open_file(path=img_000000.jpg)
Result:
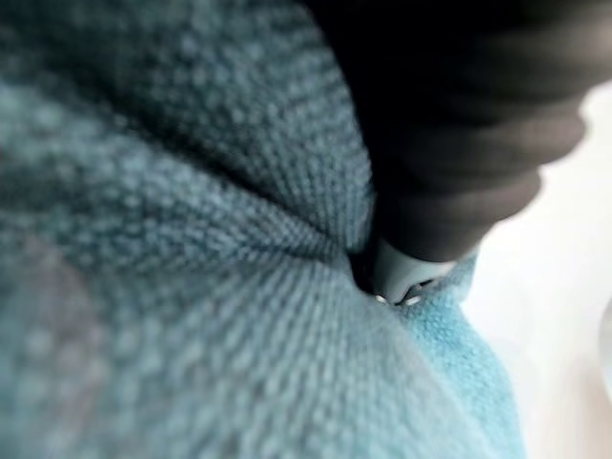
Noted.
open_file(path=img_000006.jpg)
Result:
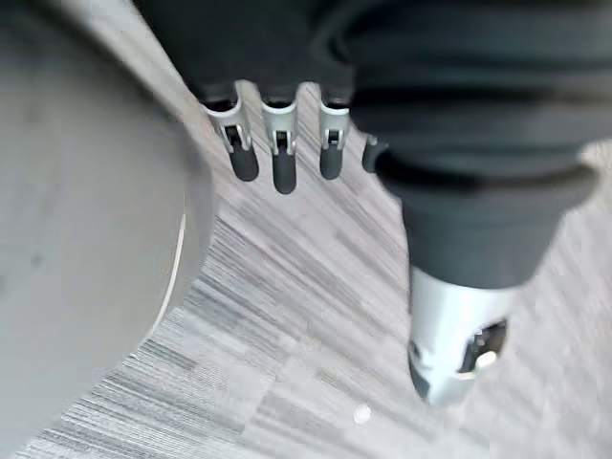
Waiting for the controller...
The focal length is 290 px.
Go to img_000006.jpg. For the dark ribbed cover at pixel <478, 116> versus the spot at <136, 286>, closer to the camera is the dark ribbed cover at pixel <478, 116>.
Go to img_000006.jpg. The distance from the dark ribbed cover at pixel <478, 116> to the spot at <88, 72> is 13.9 centimetres.
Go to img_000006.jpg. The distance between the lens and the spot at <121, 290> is 13.9 centimetres.
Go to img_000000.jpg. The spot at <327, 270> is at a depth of 6.8 centimetres.
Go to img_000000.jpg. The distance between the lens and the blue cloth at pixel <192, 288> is 4.9 centimetres.
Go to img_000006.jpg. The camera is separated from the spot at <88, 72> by 11.2 centimetres.
